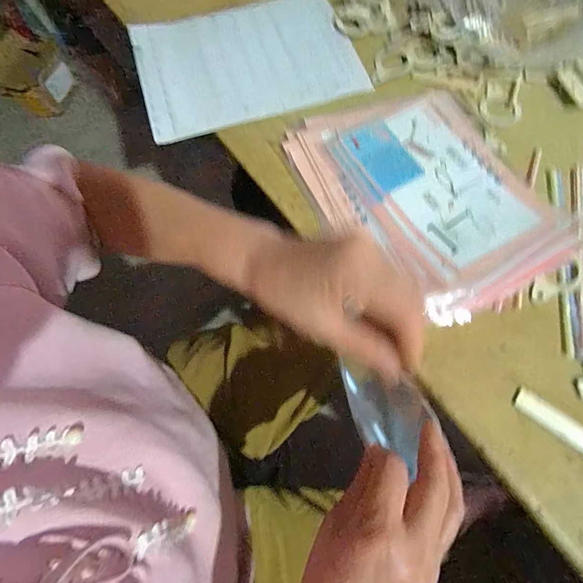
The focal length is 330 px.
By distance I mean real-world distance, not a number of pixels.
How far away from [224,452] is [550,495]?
311 mm

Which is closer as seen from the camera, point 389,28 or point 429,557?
point 429,557

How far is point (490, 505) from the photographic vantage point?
2.559 ft

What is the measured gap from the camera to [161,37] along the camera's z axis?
44.7 cm

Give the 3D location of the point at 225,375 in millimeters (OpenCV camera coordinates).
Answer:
(-81, 104, 416)

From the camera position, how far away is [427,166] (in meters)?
0.37

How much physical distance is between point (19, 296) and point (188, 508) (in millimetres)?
213

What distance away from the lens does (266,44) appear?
17.42 inches

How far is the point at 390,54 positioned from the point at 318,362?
1.347 feet

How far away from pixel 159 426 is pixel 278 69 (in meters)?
0.45

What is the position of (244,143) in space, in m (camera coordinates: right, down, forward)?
(-0.057, -0.179, 0.397)

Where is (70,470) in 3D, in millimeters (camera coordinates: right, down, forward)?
(-141, 114, 217)

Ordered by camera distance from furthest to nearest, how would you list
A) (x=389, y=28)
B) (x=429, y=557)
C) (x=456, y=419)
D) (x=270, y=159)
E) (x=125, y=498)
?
1. (x=389, y=28)
2. (x=270, y=159)
3. (x=456, y=419)
4. (x=125, y=498)
5. (x=429, y=557)

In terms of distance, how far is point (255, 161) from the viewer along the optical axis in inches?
15.34

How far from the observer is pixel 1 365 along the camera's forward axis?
208 millimetres

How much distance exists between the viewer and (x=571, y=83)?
0.40m

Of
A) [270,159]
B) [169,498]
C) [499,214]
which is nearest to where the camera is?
[169,498]

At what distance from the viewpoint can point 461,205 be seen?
354 millimetres

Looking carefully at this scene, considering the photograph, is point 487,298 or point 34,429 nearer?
point 34,429

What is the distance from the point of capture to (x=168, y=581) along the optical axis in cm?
23.1

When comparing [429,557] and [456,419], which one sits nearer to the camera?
[429,557]

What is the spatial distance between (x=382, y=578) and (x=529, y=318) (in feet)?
0.85

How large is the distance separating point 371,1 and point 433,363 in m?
0.48
